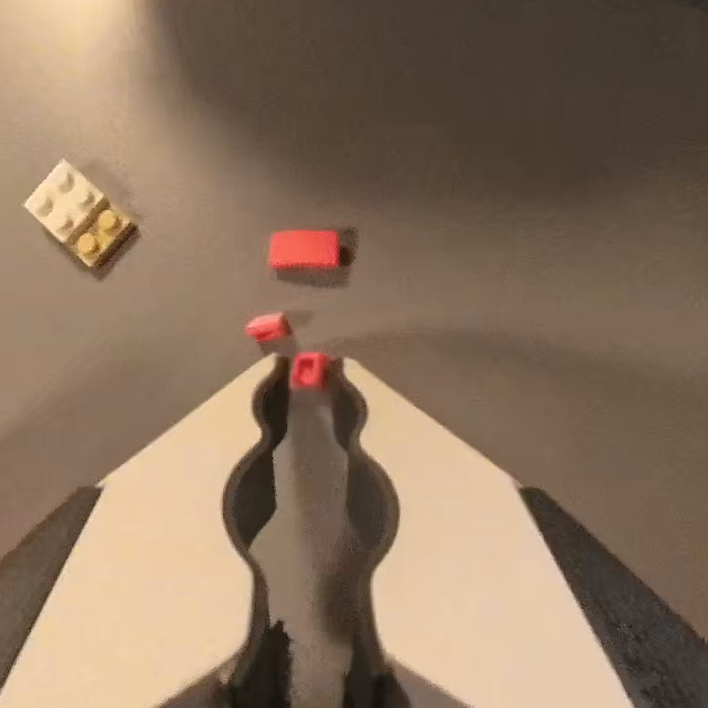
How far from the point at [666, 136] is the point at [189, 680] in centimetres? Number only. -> 15.5
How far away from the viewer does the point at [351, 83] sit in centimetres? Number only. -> 17.3
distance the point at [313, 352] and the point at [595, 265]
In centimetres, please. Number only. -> 6.8
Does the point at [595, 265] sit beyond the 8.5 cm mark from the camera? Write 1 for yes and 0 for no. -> 1
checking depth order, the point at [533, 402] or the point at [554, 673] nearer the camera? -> point at [554, 673]
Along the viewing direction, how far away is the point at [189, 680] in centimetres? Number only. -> 6.4
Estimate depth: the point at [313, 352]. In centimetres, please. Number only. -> 15.3
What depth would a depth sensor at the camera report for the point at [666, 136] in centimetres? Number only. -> 16.0
